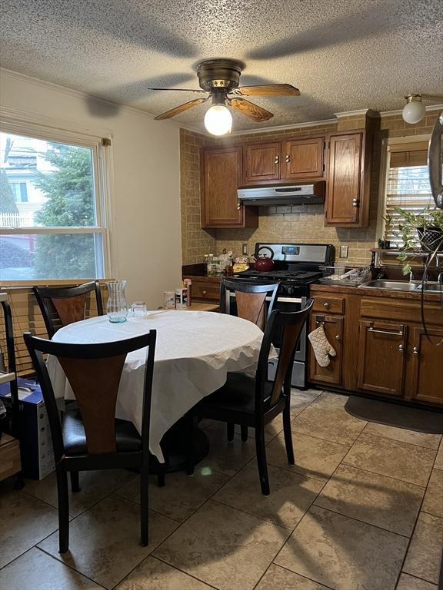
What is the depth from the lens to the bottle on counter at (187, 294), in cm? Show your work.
Edges: (187, 278), (187, 307)
Physical size across the view ≈ 27.7 cm
Apparent size = 307 - 278 = 29 px
Focal length ≈ 420 px
Depth = focal length * physical size / apparent size = 420 * 27.7 / 29 = 401.2 cm
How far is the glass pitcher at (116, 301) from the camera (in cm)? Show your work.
Edges: (117, 280), (117, 323)
Physical size across the view ≈ 26.4 cm
Apparent size = 323 - 280 = 43 px
Depth = focal length * physical size / apparent size = 420 * 26.4 / 43 = 257.9 cm
